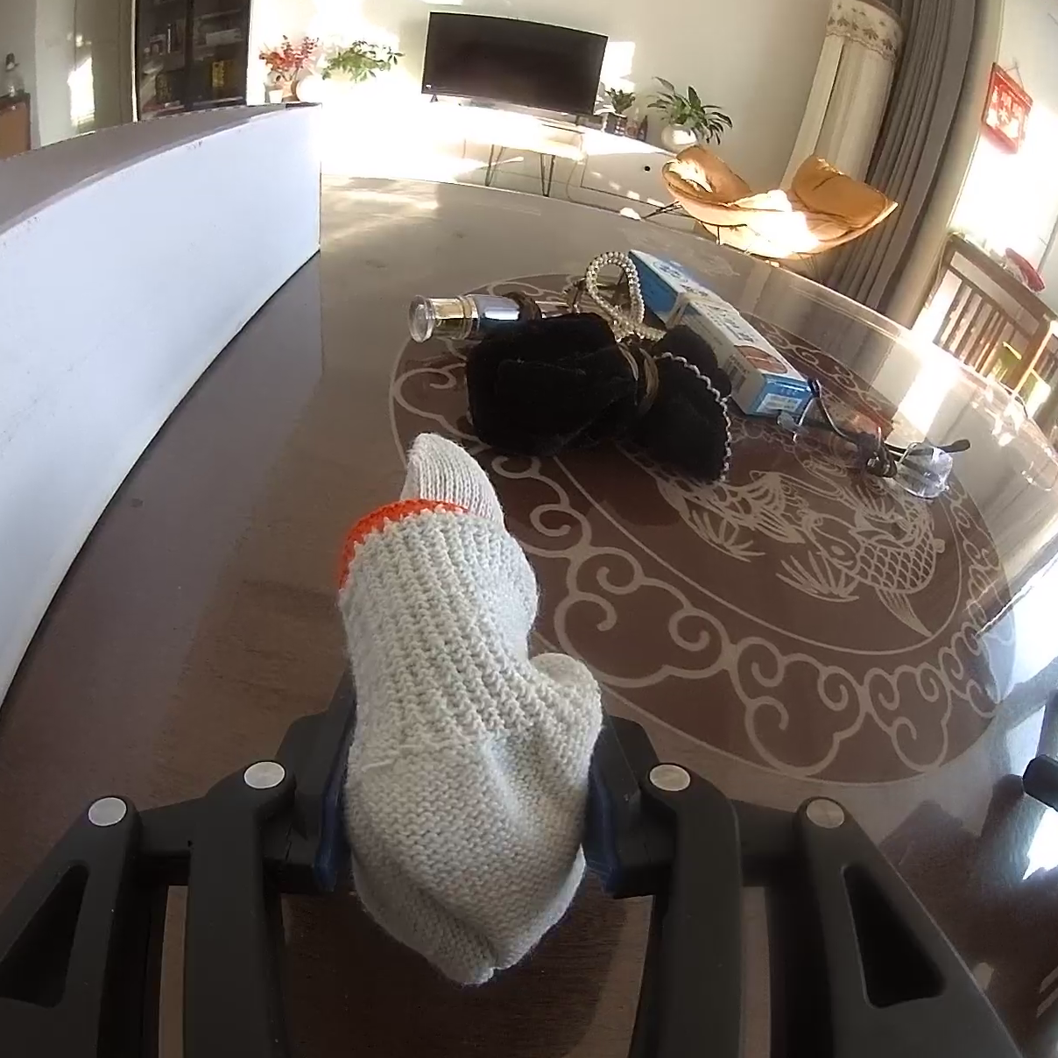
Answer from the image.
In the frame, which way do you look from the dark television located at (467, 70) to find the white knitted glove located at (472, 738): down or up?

Down.

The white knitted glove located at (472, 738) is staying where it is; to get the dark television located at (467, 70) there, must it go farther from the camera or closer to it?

Closer.

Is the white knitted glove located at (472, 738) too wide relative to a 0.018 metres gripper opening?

Yes.

